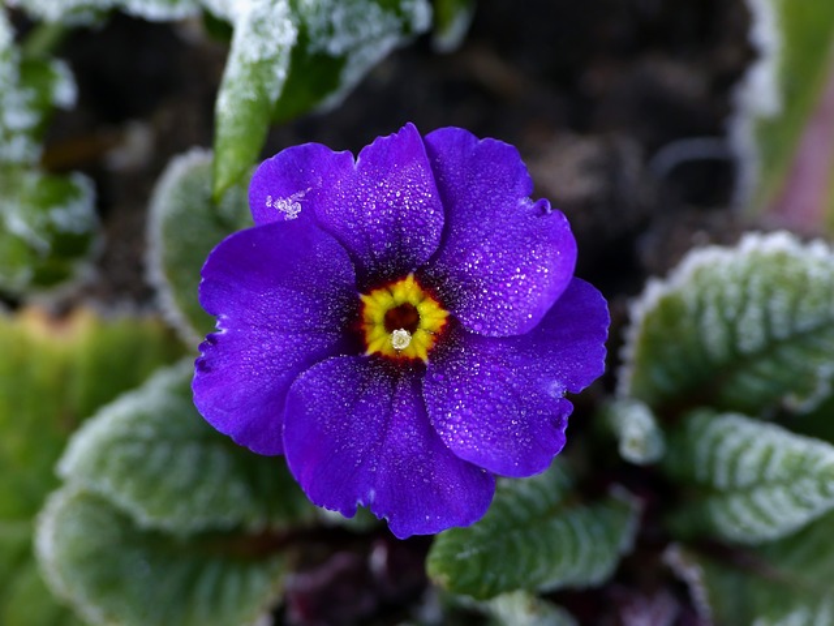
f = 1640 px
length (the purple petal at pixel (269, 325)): 0.020 m
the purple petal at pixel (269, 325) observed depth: 0.145 m
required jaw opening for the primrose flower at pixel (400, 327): 0.036 m
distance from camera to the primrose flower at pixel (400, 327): 0.154 m
